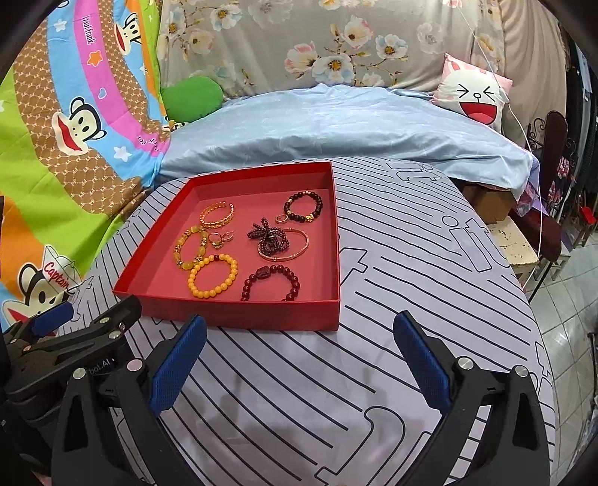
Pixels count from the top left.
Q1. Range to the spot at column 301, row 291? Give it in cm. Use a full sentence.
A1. Seen from the camera, the spot at column 301, row 291 lies at a depth of 22.9 centimeters.

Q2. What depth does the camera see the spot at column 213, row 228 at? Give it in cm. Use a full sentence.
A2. The spot at column 213, row 228 sits 32.2 centimeters from the camera.

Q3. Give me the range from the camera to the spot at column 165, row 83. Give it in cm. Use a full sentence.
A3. The distance from the camera to the spot at column 165, row 83 is 81.4 centimeters.

